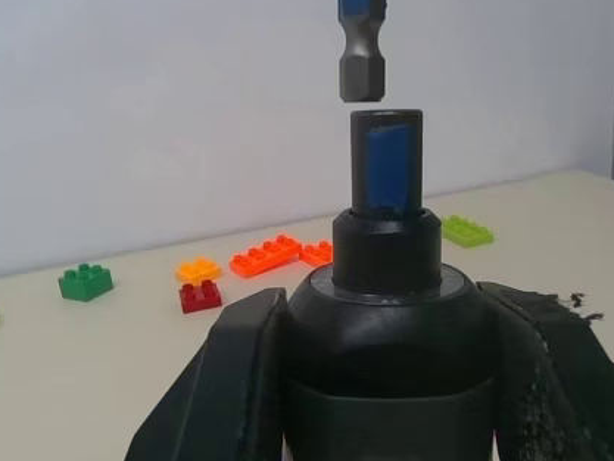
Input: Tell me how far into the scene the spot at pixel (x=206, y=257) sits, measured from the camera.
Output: 576 millimetres
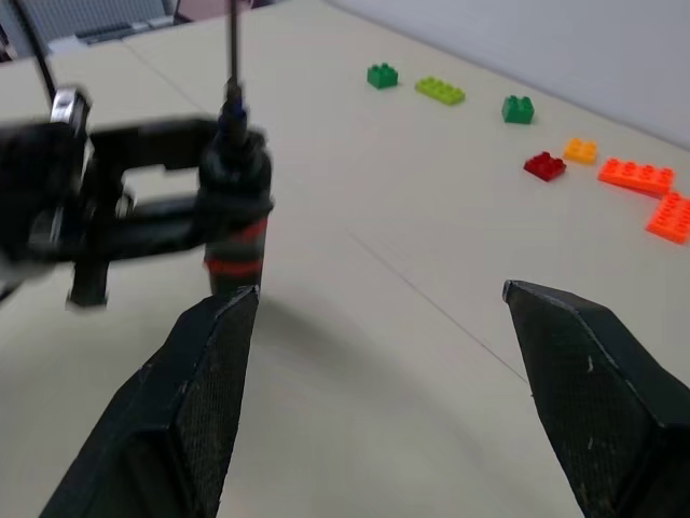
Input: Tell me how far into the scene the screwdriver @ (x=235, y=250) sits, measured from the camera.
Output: 205 millimetres
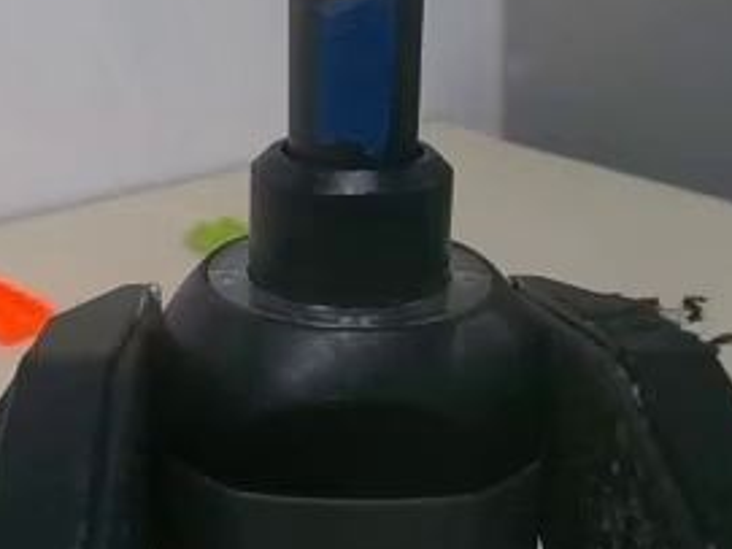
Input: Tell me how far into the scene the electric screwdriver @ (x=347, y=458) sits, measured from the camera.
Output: 80 millimetres
